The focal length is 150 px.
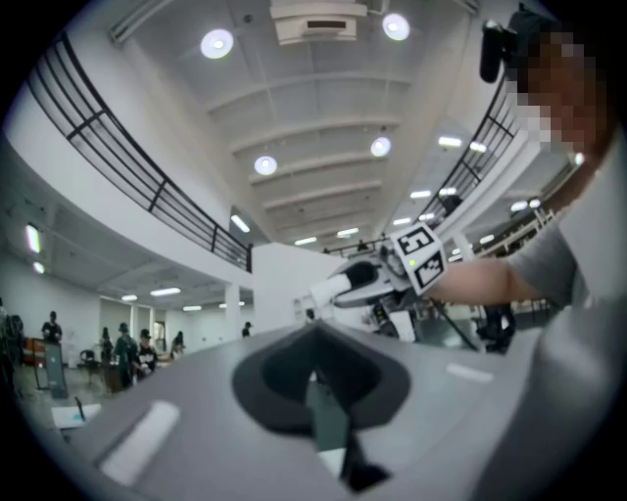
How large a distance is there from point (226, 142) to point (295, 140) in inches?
83.83

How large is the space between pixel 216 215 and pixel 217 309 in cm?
472.3

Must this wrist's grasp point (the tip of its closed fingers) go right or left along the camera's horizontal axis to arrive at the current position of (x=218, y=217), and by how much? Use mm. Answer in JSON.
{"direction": "left", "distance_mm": 2445}

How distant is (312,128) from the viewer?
357.5 cm

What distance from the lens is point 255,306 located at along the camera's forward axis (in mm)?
3648

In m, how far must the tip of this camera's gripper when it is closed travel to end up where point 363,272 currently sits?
0.180

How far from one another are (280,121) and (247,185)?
242.6 cm

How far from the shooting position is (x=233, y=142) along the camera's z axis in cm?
354.3

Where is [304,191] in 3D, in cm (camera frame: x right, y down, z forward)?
(-43.6, -256.5, 605.2)

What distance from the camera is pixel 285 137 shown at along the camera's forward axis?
12.820 ft

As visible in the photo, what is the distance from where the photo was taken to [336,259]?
157.17 inches

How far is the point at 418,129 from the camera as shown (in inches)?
120.40

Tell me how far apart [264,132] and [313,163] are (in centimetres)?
195.8

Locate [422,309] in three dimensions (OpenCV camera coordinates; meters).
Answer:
(4.631, 2.520, 5.242)

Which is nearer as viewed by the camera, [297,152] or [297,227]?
[297,152]

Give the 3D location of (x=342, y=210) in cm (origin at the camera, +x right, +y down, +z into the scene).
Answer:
(143.4, -206.1, 733.6)

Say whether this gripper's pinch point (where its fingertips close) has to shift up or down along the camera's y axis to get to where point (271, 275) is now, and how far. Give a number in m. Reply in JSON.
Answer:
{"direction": "down", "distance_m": 0.626}

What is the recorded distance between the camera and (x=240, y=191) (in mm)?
4250

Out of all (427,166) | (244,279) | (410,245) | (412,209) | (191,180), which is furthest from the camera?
(412,209)

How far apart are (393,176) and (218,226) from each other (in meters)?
6.253

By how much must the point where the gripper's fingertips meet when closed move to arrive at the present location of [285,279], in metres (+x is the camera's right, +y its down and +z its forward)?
(-0.778, 0.710, 3.757)

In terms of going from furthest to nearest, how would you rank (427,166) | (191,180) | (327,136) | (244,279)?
(427,166) → (327,136) → (244,279) → (191,180)

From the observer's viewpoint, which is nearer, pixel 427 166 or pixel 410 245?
pixel 410 245

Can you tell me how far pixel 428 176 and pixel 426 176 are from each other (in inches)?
4.74

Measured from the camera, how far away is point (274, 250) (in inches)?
168.67

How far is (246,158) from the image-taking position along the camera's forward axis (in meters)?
4.213

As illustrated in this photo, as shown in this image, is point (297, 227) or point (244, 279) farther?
point (297, 227)
